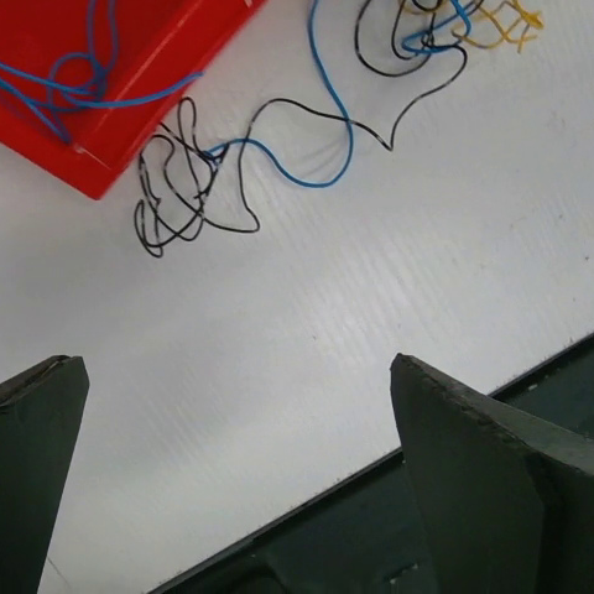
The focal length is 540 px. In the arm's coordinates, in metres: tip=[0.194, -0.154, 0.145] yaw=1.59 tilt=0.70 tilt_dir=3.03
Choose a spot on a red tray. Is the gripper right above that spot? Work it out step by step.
Red tray: pixel (173, 31)
Spot straight below the gripper: (208, 295)
Gap right in the picture ≈ -0.015 m
Gap up in the picture ≈ 0.112 m
Picture right, in the arm's axes = (cos(yaw), sin(yaw)) = (cos(1.59), sin(1.59)) = (-0.019, 1.000)
Picture up, in the arm's axes = (-sin(yaw), cos(yaw)) = (-1.000, -0.019)
Move = gap right × picture right + gap up × picture up = -0.015 × (-0.019, 1.000) + 0.112 × (-1.000, -0.019) = (-0.112, -0.017) m
Target = tip + move = (0.194, -0.154) + (-0.112, -0.017) = (0.082, -0.171) m
Distance to move = √((-0.112)² + (-0.017)²) = 0.113 m
Lined up (within 0.02 m)? 0.113 ≥ 0.02, so no
